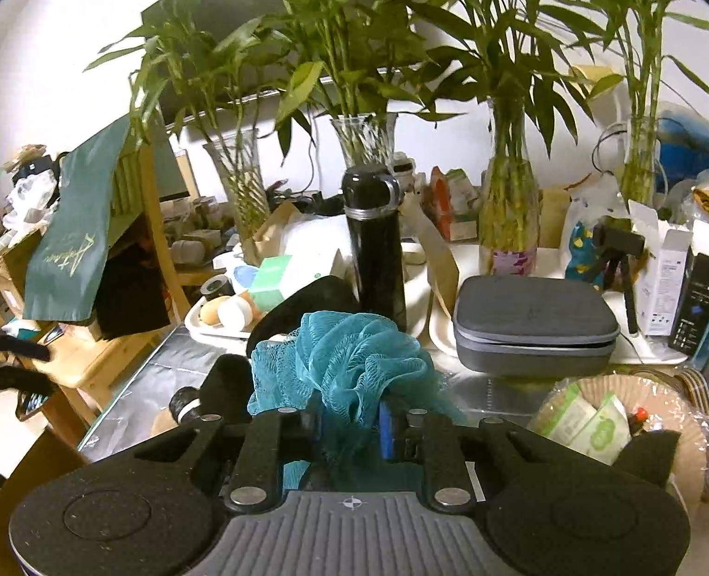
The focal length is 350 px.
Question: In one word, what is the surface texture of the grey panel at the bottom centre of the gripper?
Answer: Ridged

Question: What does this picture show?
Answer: A black gripper is at a teal mesh puff in front of a cluttered table with tall leafy plants in glass vases.

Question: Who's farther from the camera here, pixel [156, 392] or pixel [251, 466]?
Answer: pixel [156, 392]

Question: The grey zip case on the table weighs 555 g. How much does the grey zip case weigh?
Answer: 555 g

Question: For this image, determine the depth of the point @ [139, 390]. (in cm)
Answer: around 48.1 cm

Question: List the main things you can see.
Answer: Plants in glass vases, a black flask, a grey zip case, a teal mesh puff, green and white packets, and a black gripper.

